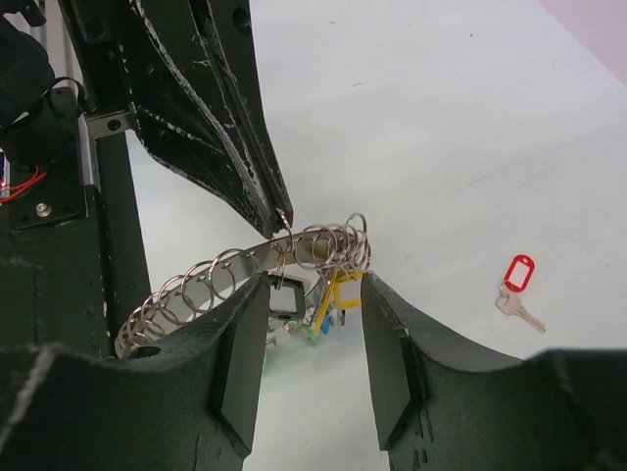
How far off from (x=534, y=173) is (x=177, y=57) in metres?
0.463

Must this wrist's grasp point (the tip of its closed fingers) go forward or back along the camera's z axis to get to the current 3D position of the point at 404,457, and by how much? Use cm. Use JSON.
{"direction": "back", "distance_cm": 6.6}

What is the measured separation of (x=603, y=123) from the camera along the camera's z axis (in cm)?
51.9

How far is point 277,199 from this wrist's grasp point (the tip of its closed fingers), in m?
0.036

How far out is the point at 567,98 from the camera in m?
0.539

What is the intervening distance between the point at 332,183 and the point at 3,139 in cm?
33.4

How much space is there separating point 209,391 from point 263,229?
0.093m

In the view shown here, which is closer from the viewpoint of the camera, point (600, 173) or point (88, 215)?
point (88, 215)

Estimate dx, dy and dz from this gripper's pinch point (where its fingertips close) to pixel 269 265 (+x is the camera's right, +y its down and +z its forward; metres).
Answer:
(-0.021, -0.004, 0.030)

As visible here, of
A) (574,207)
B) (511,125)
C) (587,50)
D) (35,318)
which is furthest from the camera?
(587,50)

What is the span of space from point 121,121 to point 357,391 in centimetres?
28.0

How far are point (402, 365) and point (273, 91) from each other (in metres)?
0.490

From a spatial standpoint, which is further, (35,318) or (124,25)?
(35,318)

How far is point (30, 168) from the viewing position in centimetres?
41.2

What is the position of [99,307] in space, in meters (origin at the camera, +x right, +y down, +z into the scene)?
(-0.205, 0.065, 0.357)

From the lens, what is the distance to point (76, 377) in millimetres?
37

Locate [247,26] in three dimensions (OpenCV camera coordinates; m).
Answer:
(-0.027, -0.082, 0.147)

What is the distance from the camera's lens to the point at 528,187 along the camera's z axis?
459 mm

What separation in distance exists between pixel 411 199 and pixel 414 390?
38.9cm

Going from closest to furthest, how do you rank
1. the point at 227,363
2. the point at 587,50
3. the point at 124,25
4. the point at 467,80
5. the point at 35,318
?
the point at 227,363 → the point at 124,25 → the point at 35,318 → the point at 467,80 → the point at 587,50

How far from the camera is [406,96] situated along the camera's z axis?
0.521 metres

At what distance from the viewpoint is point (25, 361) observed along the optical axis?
34mm

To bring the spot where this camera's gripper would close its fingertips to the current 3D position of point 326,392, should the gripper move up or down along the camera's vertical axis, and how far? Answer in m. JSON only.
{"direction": "down", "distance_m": 0.119}

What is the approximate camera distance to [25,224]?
38.8cm

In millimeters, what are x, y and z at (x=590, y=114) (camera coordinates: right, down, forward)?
(378, -172, 526)

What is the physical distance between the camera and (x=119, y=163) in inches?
17.49
